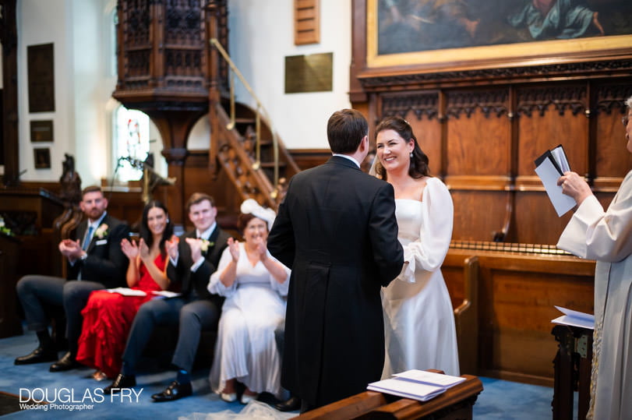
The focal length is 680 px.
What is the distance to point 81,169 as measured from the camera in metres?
11.1

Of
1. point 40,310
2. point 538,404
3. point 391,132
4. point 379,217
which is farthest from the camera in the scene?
point 40,310

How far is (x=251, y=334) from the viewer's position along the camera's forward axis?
482 cm

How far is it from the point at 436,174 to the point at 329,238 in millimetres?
4778

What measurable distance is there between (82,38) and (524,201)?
7.58 metres

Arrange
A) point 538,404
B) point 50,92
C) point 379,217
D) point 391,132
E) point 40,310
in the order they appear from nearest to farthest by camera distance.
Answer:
1. point 379,217
2. point 391,132
3. point 538,404
4. point 40,310
5. point 50,92

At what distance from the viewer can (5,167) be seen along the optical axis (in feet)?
37.7

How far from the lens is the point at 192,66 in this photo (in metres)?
8.51

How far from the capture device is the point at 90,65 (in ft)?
36.4

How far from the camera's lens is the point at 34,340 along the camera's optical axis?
6.69 metres

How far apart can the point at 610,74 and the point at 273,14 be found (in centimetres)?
433

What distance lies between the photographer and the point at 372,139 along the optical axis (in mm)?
7828

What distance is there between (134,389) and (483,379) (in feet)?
8.68

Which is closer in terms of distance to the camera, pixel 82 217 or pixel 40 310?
pixel 40 310

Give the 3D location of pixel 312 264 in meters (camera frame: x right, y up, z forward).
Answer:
(-0.01, -0.24, 3.05)

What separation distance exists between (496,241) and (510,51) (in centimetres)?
198

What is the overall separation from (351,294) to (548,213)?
462 centimetres

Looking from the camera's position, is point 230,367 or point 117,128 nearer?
point 230,367

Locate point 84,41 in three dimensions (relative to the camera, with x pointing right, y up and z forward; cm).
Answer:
(-374, 272, 1101)

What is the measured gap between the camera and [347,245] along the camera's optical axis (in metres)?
2.98

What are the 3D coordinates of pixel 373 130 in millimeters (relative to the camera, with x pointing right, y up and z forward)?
(673, 928, 7941)

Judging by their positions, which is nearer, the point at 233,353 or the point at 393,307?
the point at 393,307

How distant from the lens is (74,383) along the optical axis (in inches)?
206
